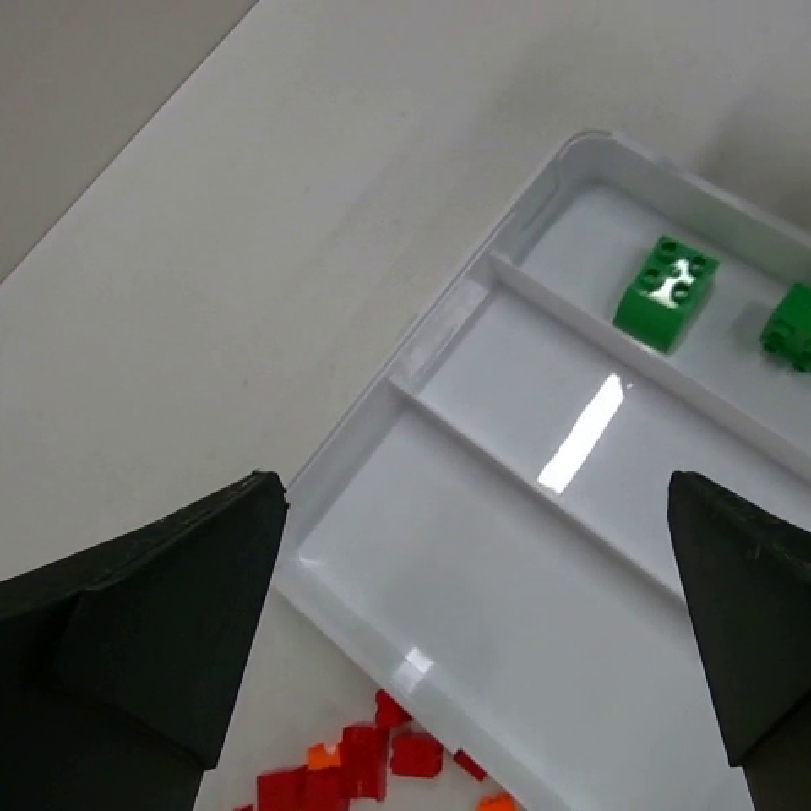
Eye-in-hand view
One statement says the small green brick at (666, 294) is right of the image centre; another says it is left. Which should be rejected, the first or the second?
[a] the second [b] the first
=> [a] the second
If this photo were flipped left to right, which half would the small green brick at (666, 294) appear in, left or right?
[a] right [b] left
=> [b] left
